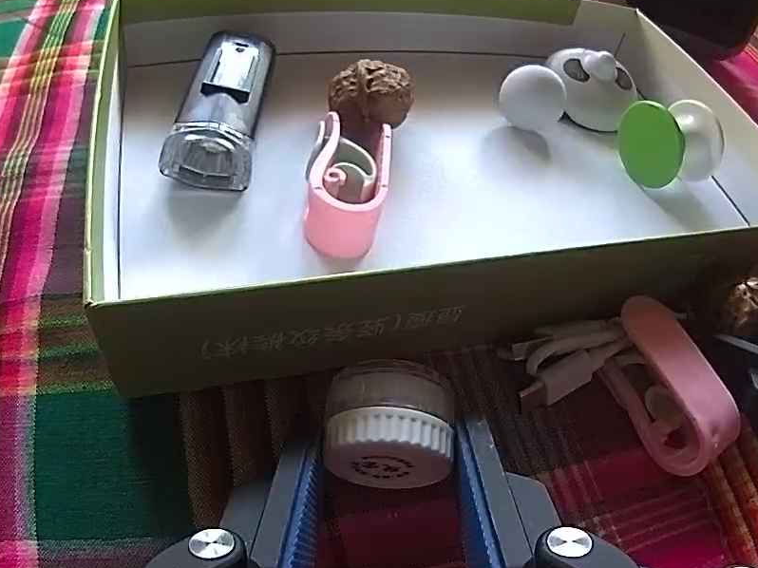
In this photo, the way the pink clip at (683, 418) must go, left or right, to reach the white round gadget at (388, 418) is left.
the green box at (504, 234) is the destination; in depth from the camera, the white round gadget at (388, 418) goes farther
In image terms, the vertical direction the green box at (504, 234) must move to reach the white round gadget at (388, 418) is down.
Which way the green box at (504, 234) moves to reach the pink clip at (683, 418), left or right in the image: right.
